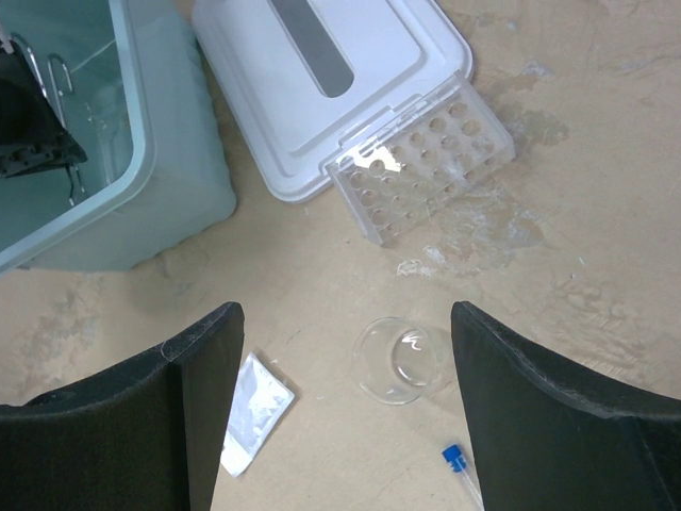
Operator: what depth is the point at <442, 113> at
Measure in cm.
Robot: Roughly 38.7 centimetres from the viewpoint.
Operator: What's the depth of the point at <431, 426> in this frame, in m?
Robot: I'd say 0.352 metres.
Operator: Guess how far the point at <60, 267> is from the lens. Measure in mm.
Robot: I'd estimate 429 millimetres.
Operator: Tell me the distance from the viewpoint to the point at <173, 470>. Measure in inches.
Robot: 3.6 inches.
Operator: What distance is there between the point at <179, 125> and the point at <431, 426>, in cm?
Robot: It comes to 32.1 centimetres.
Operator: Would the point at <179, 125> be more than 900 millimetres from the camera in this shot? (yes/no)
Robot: No.
